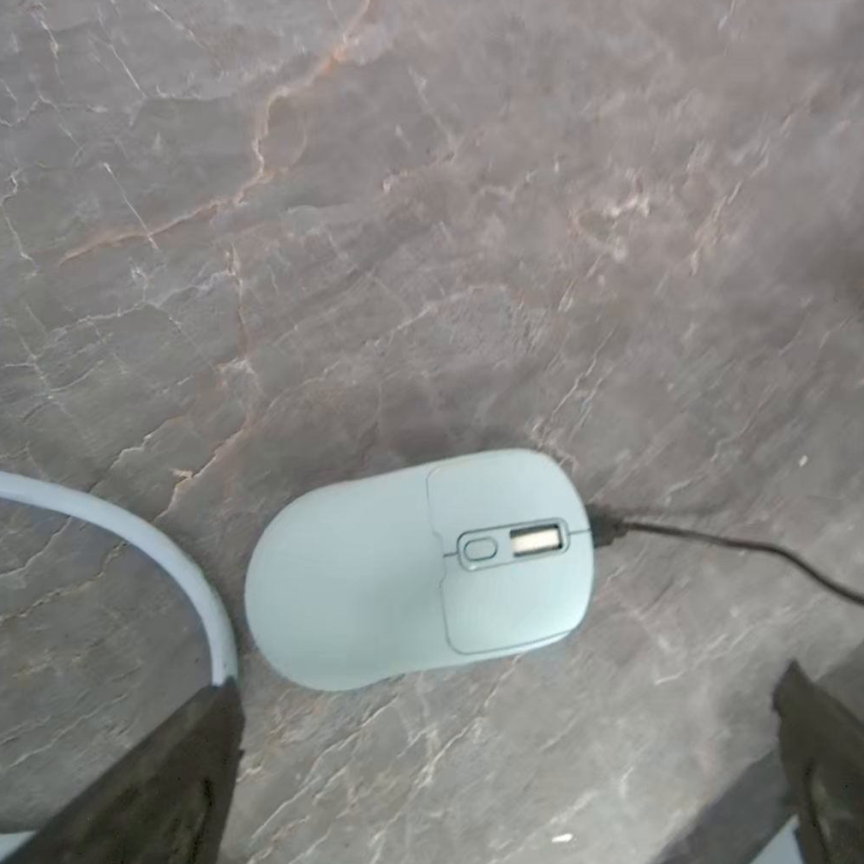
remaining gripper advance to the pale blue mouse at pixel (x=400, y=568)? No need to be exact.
6 centimeters

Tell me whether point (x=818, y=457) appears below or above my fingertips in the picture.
above

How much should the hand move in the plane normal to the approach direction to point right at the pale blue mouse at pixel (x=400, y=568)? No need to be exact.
left 3 centimeters, down 3 centimeters

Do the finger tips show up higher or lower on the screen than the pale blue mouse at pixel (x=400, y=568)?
lower

